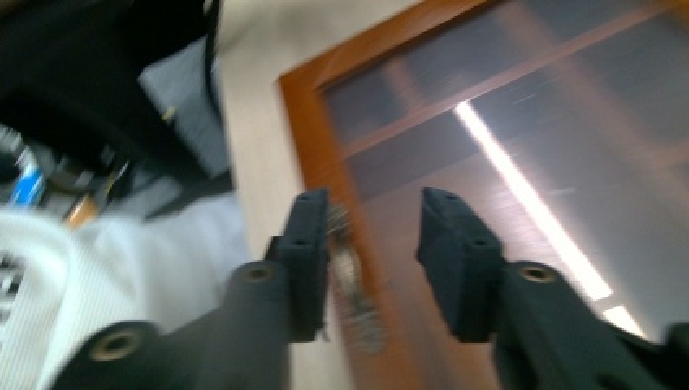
Which is closer to where the photo was taken from, the spot at pixel (312, 70) or the small metal latch seen at (350, 265)? the small metal latch seen at (350, 265)
Which is closer to where the photo was taken from, the box seen at (506, 122) or the spot at pixel (304, 325)? the spot at pixel (304, 325)
Which is closer to where the photo was taken from, the spot at pixel (369, 200) or the spot at pixel (117, 108)? the spot at pixel (369, 200)
Which is closer to where the photo was taken from, the spot at pixel (70, 306) or the spot at pixel (532, 298)? the spot at pixel (532, 298)
How far off is the spot at pixel (312, 70) from the box seen at (506, 122)? 152mm
From this vantage point, how far off is the spot at pixel (476, 51)? 238mm
